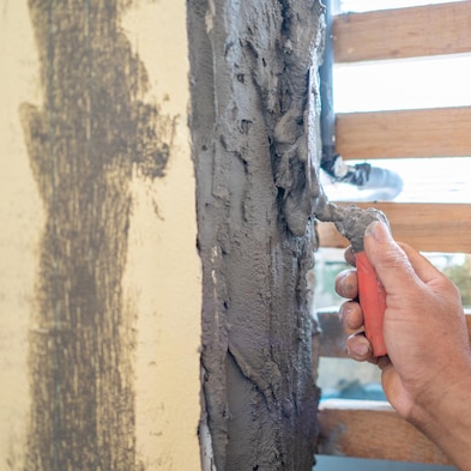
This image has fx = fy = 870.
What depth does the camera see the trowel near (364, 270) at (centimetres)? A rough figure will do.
~88 cm
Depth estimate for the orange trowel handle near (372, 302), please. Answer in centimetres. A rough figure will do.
~88 cm
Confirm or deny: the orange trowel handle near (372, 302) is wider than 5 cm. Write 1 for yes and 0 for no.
0
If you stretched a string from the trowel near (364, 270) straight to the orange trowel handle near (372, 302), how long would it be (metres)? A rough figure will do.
~0.03 m
